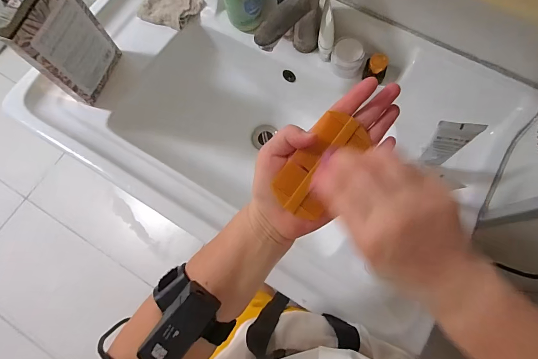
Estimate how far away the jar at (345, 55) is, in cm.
56.3
